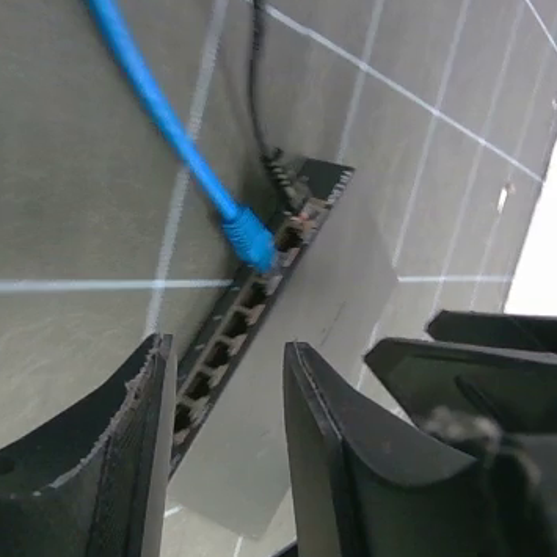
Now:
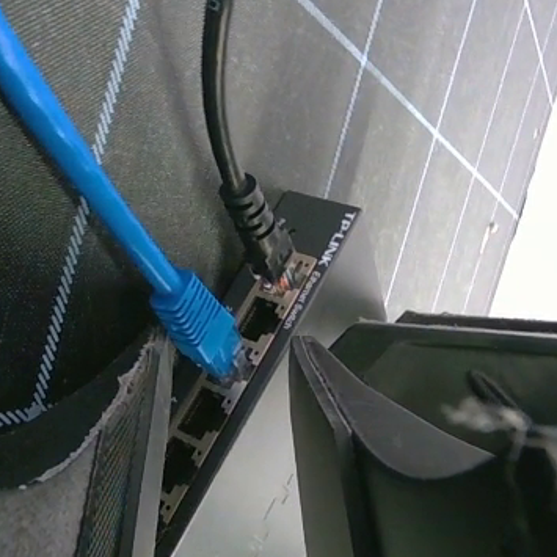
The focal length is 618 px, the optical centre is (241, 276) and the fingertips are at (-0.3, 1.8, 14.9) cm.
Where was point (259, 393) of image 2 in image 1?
[289, 285]
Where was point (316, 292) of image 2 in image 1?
[325, 223]
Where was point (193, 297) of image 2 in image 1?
[246, 221]
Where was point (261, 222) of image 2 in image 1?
[285, 176]
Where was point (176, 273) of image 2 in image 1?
[236, 207]
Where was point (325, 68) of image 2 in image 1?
[333, 76]
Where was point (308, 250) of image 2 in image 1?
[319, 195]
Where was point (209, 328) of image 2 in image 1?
[256, 240]
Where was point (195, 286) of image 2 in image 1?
[248, 214]
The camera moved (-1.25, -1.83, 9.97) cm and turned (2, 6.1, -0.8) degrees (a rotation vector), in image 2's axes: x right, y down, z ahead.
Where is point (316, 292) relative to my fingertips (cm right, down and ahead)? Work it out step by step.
Same point in image 1: (325, 223)
Lens distortion: small
With the camera's turn undone = (325, 223) rotated by (-2, -6.1, 0.8) degrees = (259, 246)
Disparity in x = 259 − 316 = -57 px
Pixels from centre = 259 − 241 = 18 px
Depth = (focal length × move right − pixels from centre × move ahead) / disparity = (618 × (-1.25) − 18 × 9.97) / (-57) = (-772.5 − 179.46) / (-57) = -951.96 / (-57) = 16.7 cm
Right of the camera = (x − centre x) × depth / focal length = (316 − 241) × 16.7 / 618 = 2.0 cm
Down from the camera = (y − centre y) × depth / focal length = (292 − 276) × 16.7 / 618 = 0.4 cm
From the fingertips = (right, down, depth) − fingertips = (2.0, 0.4, 16.7) − (-0.3, 1.8, 14.9) = (2.3, -1.4, 1.8) cm
Would the fingertips close on that exact spot? no
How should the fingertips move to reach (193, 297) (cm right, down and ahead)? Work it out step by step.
Same point in image 1: (246, 221)
Lens distortion: small
With the camera's turn undone = (246, 221) rotated by (-2, -6.1, 0.8) degrees = (181, 242)
Disparity in y = 242 − 297 = -55 px
Pixels from centre = 242 − 276 = -34 px
Depth = (focal length × move down − pixels from centre × move ahead) / disparity = (618 × (-1.83) − (-34) × 9.97) / (-55) = (-1130.94 − (-338.98)) / (-55) = -791.96 / (-55) = 14.4 cm
Right of the camera = (x − centre x) × depth / focal length = (193 − 241) × 14.4 / 618 = -1.1 cm
Down from the camera = (y − centre y) × depth / focal length = (297 − 276) × 14.4 / 618 = 0.5 cm
From the fingertips = (right, down, depth) − fingertips = (-1.1, 0.5, 14.4) − (-0.3, 1.8, 14.9) = (-0.8, -1.3, -0.5) cm
Would the fingertips close on that exact spot? maybe
